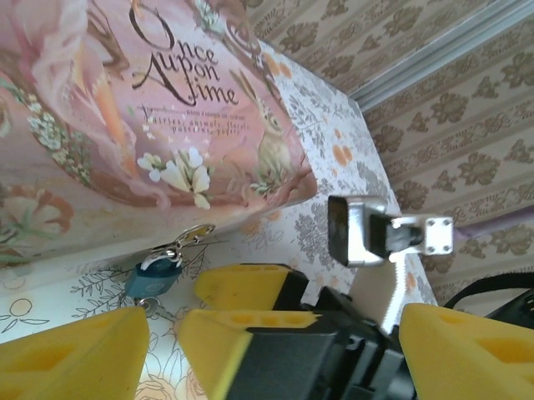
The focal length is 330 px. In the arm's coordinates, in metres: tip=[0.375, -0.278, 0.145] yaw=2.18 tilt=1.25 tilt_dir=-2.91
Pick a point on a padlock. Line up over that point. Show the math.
Padlock: pixel (153, 278)
Going straight down, the gripper lands at: (184, 344)
Gap right in the picture ~ 0.008 m (measured in the arm's xy plane; from this camera angle, the point appears left of the landing spot)
Gap up in the picture ~ 0.042 m
Picture right, in the arm's axes = (cos(yaw), sin(yaw)) = (cos(2.18), sin(2.18)) = (-0.572, 0.820)
Picture up, in the arm's axes = (-sin(yaw), cos(yaw)) = (-0.820, -0.572)
Move = gap right * picture right + gap up * picture up = 0.008 * (-0.572, 0.820) + 0.042 * (-0.820, -0.572) = (-0.039, -0.017) m
New position = tip + move = (0.375, -0.278) + (-0.039, -0.017) = (0.336, -0.295) m
Distance to move = sqrt((-0.039)**2 + (-0.017)**2) = 0.043 m
Already lined up (within 0.02 m)? 0.043 >= 0.02, so no
